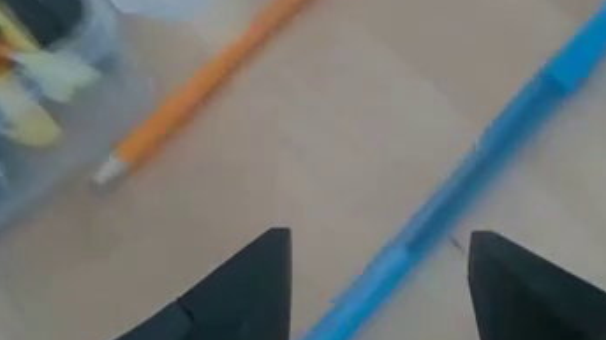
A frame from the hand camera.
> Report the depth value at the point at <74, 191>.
Roughly 18.6 centimeters from the viewpoint.
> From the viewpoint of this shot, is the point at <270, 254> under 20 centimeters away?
Yes.
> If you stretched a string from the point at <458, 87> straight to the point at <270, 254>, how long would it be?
Roughly 10.0 centimeters.
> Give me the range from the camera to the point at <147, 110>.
Depth: 19.6 centimeters.
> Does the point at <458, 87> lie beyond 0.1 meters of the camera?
Yes.
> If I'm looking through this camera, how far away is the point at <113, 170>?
Roughly 18.5 centimeters from the viewpoint.
